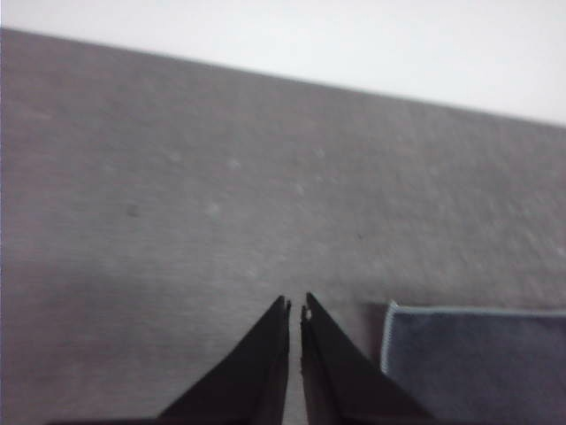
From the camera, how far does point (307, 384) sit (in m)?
0.11

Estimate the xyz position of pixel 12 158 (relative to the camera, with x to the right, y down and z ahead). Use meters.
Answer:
(-0.290, -0.055, 0.415)

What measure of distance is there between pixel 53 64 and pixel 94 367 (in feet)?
1.36

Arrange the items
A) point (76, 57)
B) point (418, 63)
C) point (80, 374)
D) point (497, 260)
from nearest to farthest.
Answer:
point (80, 374) → point (497, 260) → point (76, 57) → point (418, 63)

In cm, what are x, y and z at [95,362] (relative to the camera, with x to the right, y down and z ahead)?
(-15.3, 11.6, 31.1)

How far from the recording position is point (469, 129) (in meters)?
0.67

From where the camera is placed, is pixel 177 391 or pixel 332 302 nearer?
pixel 177 391

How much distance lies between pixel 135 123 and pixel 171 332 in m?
0.27

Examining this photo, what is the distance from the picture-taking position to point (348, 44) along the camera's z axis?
1.956 ft

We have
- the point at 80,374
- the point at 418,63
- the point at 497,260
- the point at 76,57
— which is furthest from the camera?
the point at 418,63

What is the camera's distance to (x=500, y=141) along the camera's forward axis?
26.14 inches

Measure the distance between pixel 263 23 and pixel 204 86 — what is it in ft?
0.40

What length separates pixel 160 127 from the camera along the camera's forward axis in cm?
49.6

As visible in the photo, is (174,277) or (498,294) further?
(498,294)

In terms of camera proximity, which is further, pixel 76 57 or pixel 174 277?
pixel 76 57

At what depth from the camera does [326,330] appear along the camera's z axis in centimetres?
10.1

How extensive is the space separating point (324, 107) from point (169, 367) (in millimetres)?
427

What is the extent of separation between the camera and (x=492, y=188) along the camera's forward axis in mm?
572

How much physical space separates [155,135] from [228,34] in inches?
7.74

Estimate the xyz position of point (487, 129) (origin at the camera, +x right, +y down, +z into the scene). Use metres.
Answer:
(0.325, -0.138, 0.680)

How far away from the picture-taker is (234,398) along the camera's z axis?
0.240 feet

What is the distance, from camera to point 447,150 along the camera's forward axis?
60.7 centimetres

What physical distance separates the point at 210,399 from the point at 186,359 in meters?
0.28
